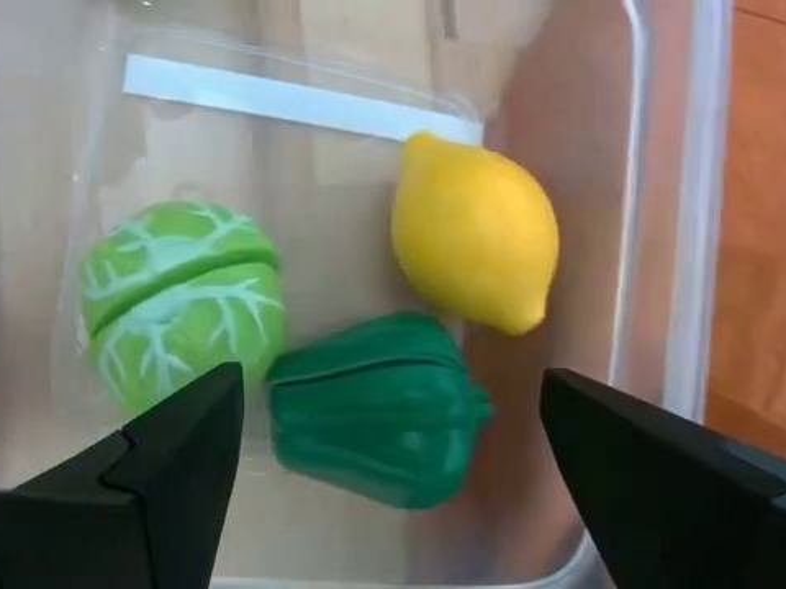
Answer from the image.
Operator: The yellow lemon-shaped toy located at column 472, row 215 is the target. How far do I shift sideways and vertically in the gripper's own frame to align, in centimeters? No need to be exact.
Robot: 2 right, then 3 up
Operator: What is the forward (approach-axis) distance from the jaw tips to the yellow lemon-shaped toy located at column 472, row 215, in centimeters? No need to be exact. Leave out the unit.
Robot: 4
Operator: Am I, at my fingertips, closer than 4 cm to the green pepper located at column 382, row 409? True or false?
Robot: True
